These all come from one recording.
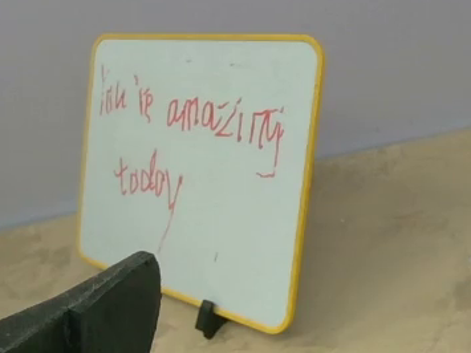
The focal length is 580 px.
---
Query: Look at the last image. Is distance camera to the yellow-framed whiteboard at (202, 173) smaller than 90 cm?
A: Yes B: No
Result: A
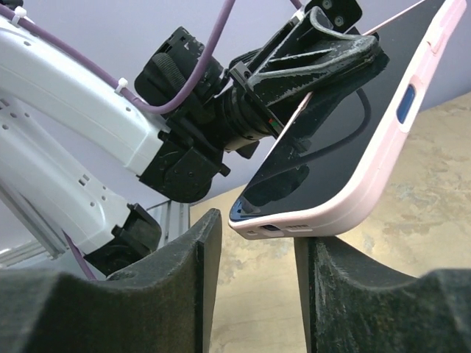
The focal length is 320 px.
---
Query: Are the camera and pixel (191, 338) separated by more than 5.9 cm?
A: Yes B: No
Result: A
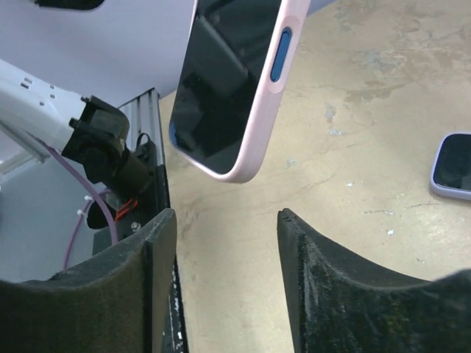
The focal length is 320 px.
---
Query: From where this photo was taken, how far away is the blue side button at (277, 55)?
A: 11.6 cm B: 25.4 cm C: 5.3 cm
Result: A
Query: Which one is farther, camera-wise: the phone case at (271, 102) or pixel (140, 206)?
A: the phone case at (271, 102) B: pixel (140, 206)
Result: B
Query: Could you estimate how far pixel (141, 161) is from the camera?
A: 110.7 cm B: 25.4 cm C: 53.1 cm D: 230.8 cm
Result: C
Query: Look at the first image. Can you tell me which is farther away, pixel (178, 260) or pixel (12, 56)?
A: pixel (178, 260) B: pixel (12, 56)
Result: B
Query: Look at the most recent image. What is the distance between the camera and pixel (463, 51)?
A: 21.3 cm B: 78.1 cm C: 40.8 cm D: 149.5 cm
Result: C
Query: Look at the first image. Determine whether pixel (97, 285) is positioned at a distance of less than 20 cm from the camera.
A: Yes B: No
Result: A
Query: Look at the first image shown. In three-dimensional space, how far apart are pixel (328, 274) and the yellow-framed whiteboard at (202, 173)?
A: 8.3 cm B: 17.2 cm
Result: B
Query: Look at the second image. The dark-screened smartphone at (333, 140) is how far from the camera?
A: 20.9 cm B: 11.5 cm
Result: B
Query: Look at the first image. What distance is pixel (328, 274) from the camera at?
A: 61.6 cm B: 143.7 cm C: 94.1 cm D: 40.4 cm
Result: A
